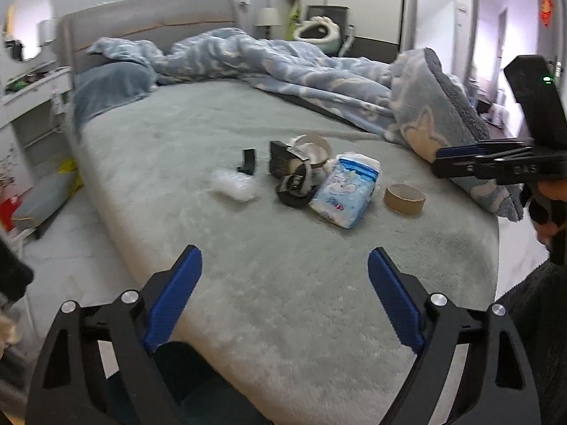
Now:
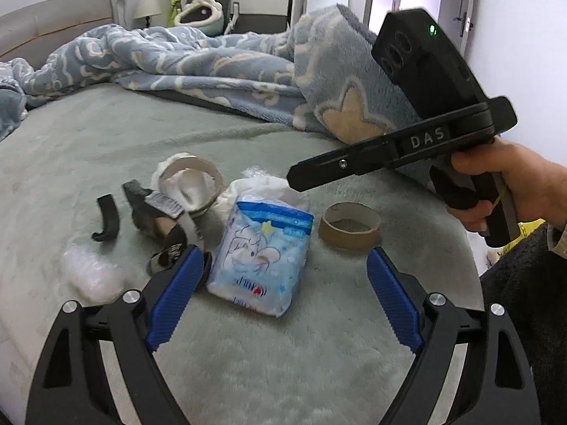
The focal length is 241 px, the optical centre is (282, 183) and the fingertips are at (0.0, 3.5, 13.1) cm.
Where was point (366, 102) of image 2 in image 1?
[433, 124]
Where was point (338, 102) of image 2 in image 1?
[416, 123]
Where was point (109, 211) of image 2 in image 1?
[248, 159]
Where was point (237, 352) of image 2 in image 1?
[315, 240]
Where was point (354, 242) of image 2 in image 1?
[404, 207]
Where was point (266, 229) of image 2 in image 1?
[352, 174]
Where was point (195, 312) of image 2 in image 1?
[296, 216]
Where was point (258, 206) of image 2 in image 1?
[350, 162]
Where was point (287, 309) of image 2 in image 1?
[351, 226]
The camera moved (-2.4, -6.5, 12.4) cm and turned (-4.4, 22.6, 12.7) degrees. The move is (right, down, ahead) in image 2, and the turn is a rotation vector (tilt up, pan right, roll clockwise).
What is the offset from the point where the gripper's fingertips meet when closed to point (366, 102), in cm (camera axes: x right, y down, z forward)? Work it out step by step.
In image 1: (433, 124)
Lens distortion: too large to triangulate
Depth ≈ 26.0 cm
Right of the camera ≈ 9.9 cm
Down from the camera ≈ -9.6 cm
Offset = (right, down, depth) - fingertips = (9.9, -9.6, 26.0) - (0.0, 3.5, 13.1) = (9.9, -13.1, 12.9) cm
Between the fingers? no
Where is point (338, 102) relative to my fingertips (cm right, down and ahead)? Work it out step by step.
In image 1: (416, 123)
Lens distortion: too large to triangulate
Depth ≈ 30.0 cm
Right of the camera ≈ 7.4 cm
Down from the camera ≈ -10.8 cm
Offset = (right, down, depth) - fingertips = (7.4, -10.8, 30.0) - (0.0, 3.5, 13.1) = (7.4, -14.3, 16.9) cm
Between the fingers? no
